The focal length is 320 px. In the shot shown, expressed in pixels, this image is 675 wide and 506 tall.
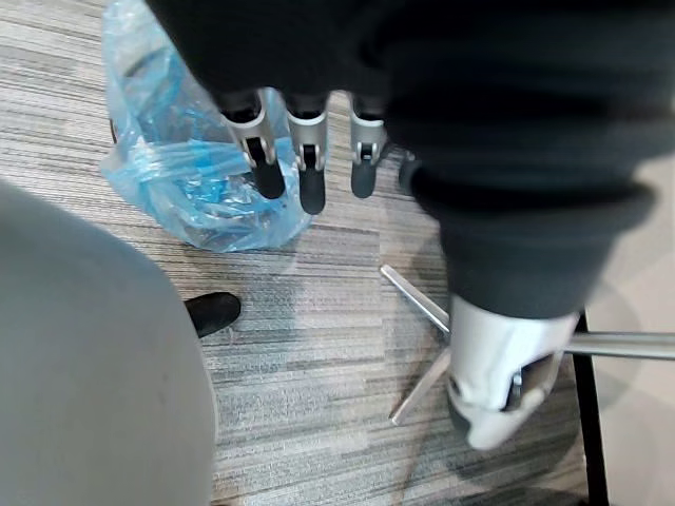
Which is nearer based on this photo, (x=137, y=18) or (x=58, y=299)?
(x=58, y=299)

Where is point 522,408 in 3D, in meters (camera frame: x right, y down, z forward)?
(0.066, 0.056, 0.119)

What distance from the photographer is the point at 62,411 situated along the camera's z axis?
4.09 inches

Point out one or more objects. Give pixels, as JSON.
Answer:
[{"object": "blue bag", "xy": [180, 179]}]

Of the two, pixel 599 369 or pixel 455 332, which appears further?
pixel 599 369

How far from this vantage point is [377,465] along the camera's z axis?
623 mm

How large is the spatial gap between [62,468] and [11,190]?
0.121 meters

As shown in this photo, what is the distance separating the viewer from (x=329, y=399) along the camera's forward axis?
1.986 ft

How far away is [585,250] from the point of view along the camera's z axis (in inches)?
2.47

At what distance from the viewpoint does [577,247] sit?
0.062m

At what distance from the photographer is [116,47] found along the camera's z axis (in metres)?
0.299

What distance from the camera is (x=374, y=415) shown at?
2.091 feet

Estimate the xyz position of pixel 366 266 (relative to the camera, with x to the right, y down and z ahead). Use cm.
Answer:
(4.2, 1.3, 68.1)

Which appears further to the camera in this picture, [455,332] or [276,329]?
[276,329]

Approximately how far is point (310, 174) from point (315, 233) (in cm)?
49.3

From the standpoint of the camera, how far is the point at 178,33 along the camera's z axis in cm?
5.9

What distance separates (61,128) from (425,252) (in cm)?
70.8

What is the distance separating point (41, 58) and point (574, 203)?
75.8 centimetres
